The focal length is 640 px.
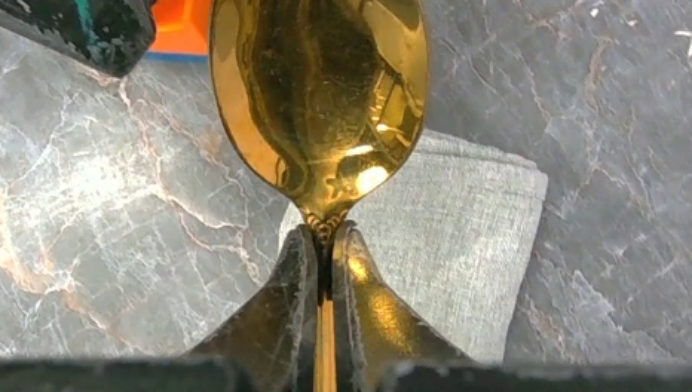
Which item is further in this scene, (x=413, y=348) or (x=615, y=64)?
(x=615, y=64)

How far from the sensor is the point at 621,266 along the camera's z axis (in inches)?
9.83

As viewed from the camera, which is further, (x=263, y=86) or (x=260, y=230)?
(x=260, y=230)

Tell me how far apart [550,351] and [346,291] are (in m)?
0.168

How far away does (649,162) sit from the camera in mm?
253

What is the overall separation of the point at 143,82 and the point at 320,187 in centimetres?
15.6

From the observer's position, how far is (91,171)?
0.253 m

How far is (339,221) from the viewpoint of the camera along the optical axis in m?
0.132

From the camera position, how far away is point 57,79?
0.256m

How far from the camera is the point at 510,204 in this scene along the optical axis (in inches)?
8.67

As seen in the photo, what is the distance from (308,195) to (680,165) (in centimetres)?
18.8

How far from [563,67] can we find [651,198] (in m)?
0.062

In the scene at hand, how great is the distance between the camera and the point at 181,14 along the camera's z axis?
0.212 m

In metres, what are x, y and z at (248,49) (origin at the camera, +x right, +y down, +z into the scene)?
(-0.018, -0.027, 0.119)

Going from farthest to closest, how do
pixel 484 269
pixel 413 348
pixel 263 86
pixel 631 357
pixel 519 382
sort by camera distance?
pixel 631 357 > pixel 484 269 > pixel 263 86 > pixel 413 348 > pixel 519 382

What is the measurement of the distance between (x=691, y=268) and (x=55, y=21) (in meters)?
0.238

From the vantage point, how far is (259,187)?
25.2cm

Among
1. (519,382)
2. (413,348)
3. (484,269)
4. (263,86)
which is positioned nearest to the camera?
(519,382)

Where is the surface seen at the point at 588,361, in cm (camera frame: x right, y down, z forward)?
(9.2, 6.3, 24.7)

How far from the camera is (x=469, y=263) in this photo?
0.720 feet

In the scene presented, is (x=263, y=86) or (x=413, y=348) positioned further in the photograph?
(x=263, y=86)

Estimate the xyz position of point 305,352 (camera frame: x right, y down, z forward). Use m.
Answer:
(-0.005, 0.019, 0.080)
